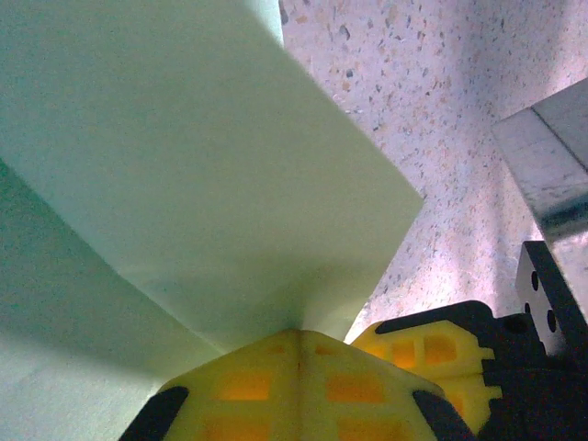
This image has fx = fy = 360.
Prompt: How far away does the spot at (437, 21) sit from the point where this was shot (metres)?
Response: about 0.123 metres

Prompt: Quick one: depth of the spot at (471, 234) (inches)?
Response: about 8.1 inches

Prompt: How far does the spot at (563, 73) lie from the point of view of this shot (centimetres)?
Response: about 25.0 centimetres

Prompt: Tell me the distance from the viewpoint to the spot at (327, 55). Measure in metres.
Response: about 0.092 metres

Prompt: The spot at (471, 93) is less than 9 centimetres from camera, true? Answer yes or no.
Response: no

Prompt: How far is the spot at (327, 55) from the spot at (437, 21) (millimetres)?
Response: about 58 millimetres

